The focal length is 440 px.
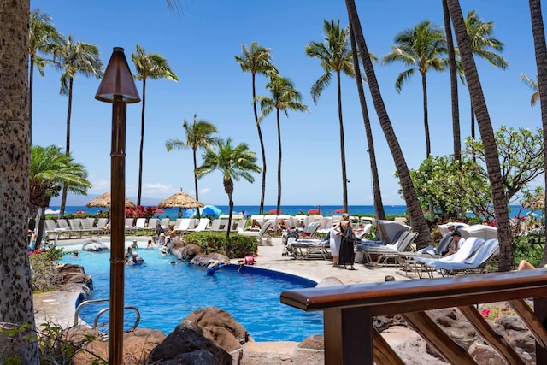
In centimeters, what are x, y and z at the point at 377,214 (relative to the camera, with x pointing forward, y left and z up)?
(1756, -412, -125)

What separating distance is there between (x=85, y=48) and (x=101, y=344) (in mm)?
31203

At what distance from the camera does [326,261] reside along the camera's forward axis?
14.2 meters

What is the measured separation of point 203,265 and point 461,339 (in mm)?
10807

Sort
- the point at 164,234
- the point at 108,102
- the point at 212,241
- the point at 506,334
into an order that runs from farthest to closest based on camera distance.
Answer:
the point at 164,234 → the point at 212,241 → the point at 506,334 → the point at 108,102

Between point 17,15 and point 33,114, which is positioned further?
point 33,114

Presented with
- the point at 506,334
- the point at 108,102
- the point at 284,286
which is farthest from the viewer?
the point at 284,286

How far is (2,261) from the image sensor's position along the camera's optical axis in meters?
3.61

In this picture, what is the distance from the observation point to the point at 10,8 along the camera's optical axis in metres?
3.73

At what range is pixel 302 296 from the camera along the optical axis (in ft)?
3.34

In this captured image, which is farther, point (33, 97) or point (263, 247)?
point (33, 97)

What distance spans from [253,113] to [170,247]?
21.0m

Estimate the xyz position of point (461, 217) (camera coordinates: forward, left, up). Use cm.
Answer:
(1873, -793, -148)

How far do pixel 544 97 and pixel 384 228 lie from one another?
7.06 meters

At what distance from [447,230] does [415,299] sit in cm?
1355

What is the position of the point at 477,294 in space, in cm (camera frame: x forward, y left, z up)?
(124, -57, -31)

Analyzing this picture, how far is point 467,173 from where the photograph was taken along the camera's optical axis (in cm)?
1388

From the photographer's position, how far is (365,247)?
13195mm

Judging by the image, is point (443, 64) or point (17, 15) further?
point (443, 64)

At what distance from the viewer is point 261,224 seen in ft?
90.0

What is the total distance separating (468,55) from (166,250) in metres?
13.9

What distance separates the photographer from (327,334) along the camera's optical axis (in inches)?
43.2

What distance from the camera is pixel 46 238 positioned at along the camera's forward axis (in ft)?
60.8
